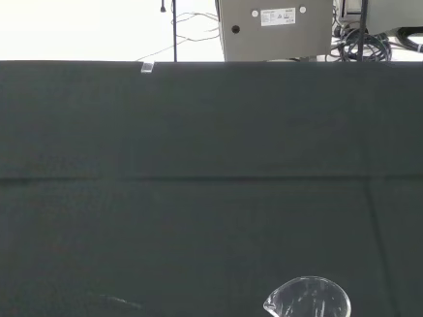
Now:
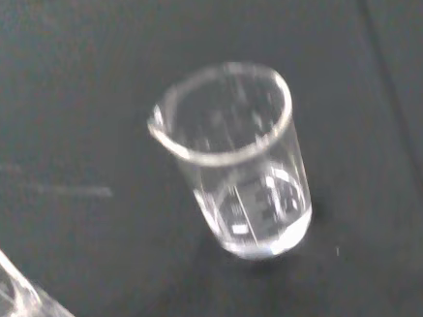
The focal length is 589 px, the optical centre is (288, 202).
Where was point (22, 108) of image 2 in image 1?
[141, 260]
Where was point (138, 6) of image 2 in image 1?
[225, 201]
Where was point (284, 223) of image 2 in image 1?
out of view
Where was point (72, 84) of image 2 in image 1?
[176, 249]
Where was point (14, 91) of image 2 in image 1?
[134, 246]
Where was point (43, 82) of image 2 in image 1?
[155, 244]
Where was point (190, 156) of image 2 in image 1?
out of view
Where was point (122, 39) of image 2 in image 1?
[213, 223]
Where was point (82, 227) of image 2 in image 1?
out of view
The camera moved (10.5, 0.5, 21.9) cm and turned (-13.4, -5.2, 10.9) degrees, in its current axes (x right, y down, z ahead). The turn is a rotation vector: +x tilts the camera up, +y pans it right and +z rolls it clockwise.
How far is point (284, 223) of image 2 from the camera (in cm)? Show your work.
Same point in image 1: out of view, so can't triangulate
Depth by eye ≈ 34.2 cm
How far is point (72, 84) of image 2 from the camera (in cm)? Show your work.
Same point in image 1: (176, 249)
Lens distortion: small
Corrected for the turn = (176, 249) rotated by (13.4, 5.2, -10.9) degrees = (228, 127)
Parallax in x = 228 - 72 = 156 px
Pixels from centre = 228 - 288 = -60 px
Depth = (focal length · move right - pixels from centre · move ahead) / parallax = (589 · 10.5 - (-60) · 21.9) / 156 = (6184.5 - (-1314)) / 156 = 7498.5 / 156 = 48.1 cm
